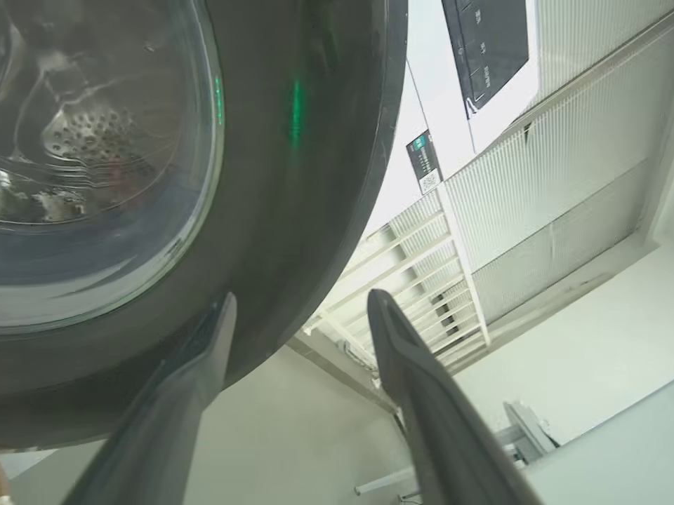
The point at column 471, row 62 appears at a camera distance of 11.7 inches.
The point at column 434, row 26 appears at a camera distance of 10.3 inches.
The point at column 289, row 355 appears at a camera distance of 69.0 inches.
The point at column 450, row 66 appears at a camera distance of 11.4 inches.
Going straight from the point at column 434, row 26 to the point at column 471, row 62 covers 2.2 inches.
